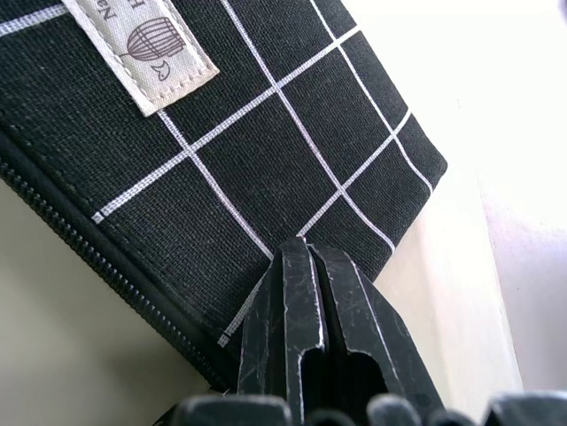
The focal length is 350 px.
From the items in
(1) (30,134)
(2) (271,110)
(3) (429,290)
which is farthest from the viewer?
(3) (429,290)

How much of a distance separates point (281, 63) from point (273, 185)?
0.041m

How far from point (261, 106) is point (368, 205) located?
0.166ft

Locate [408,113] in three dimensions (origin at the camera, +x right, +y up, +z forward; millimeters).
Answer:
(54, 41, 146)

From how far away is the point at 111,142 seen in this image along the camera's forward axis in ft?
0.260

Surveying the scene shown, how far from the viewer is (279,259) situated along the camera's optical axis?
8.1 cm

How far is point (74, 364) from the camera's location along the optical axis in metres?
0.081

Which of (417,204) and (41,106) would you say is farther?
(417,204)

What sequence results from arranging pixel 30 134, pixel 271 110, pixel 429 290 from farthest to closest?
pixel 429 290
pixel 271 110
pixel 30 134

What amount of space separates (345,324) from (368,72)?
0.353 feet

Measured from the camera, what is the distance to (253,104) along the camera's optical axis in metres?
0.103

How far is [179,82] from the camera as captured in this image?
91 millimetres

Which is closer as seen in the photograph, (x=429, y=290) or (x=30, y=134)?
(x=30, y=134)

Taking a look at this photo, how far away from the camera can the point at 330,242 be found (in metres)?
0.112

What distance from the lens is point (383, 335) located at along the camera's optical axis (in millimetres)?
61

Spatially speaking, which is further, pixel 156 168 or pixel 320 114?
pixel 320 114

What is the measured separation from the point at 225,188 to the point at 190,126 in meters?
0.018

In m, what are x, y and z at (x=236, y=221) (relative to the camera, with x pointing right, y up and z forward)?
(-0.011, -0.002, 0.093)

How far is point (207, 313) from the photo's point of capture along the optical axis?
0.083m

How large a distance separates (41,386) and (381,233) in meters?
0.106

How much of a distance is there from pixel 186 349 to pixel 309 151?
0.223 feet

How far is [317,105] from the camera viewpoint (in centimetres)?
11.7

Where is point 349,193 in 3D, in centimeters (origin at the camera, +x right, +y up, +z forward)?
(2.4, 0.7, 11.9)
